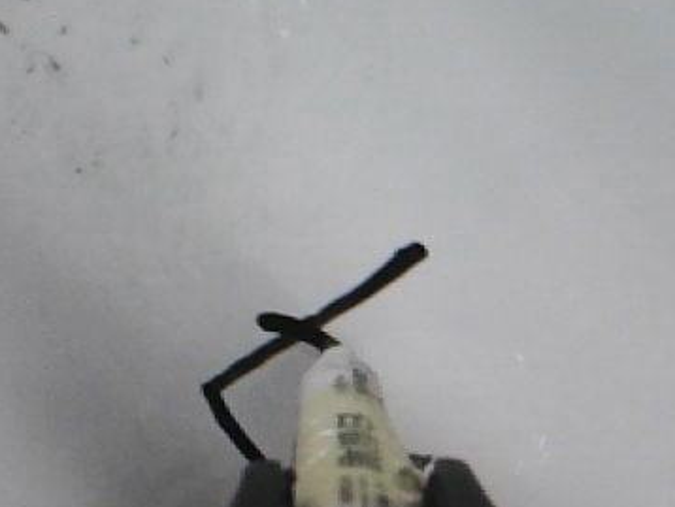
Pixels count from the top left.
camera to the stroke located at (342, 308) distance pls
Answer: 198mm
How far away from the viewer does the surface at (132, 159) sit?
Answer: 213mm
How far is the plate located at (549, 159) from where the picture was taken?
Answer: plate not visible
